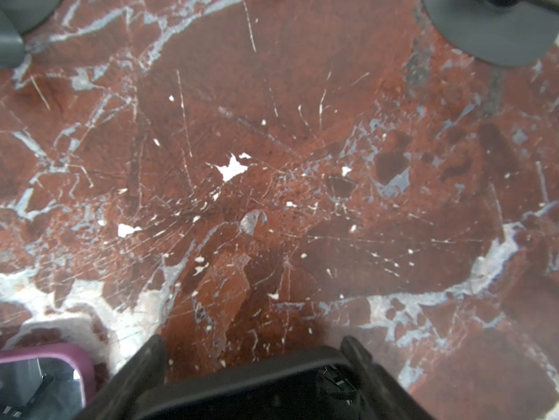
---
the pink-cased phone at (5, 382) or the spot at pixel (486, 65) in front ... the pink-cased phone at (5, 382)
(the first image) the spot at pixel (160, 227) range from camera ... 9.3 cm
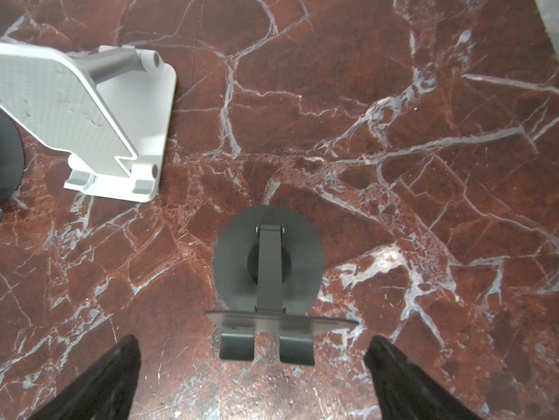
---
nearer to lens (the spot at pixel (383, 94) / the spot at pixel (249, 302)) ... the spot at pixel (249, 302)
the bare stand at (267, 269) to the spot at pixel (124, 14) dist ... 24.3 cm
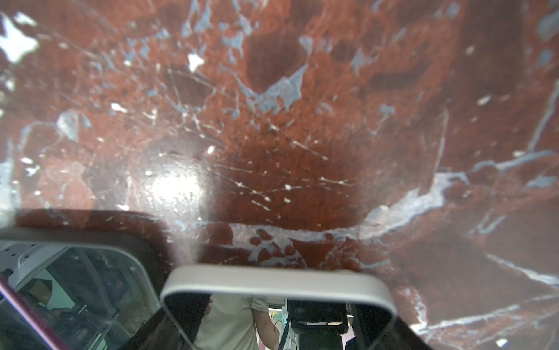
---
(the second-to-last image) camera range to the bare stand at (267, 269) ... 15.6 cm
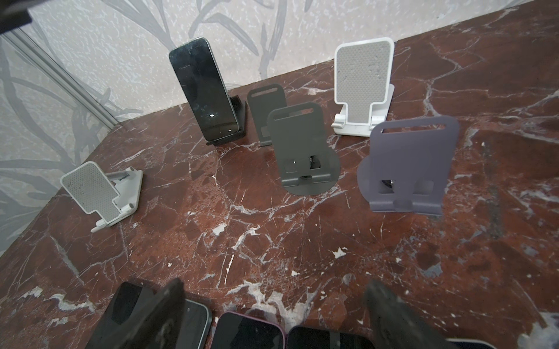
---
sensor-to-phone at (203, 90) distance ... 33.3 cm
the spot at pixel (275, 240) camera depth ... 23.4 cm
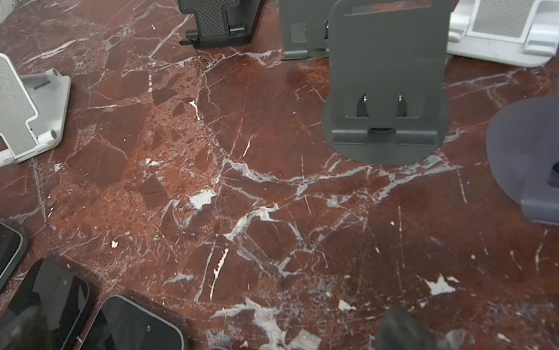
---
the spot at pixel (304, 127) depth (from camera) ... 28.2 cm
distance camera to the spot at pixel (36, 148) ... 31.9 cm
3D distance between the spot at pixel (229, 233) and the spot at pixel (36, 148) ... 23.4 cm
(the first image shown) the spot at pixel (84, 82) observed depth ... 8.8 cm
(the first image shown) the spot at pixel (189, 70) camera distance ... 9.8 cm
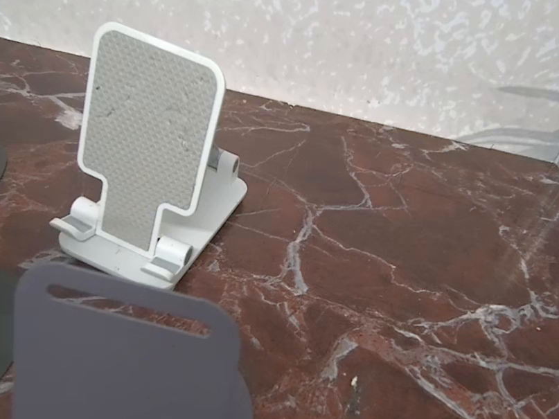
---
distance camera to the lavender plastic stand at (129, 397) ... 12.8 cm
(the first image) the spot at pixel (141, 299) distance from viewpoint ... 9.1 cm
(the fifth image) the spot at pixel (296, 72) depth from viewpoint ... 31.2 cm
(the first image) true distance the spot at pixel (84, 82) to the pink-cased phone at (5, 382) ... 10.9 cm
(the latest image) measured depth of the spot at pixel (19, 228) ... 25.1 cm
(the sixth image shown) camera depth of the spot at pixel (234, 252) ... 27.2 cm
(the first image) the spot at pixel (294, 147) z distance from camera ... 10.8 cm
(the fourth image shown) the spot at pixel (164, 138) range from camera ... 48.9 cm
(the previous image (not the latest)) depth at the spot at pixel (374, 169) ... 25.4 cm
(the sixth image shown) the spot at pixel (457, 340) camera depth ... 25.6 cm
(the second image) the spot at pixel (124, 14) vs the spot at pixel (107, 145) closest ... the spot at pixel (107, 145)
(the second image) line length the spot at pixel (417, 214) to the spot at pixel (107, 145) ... 22.4 cm
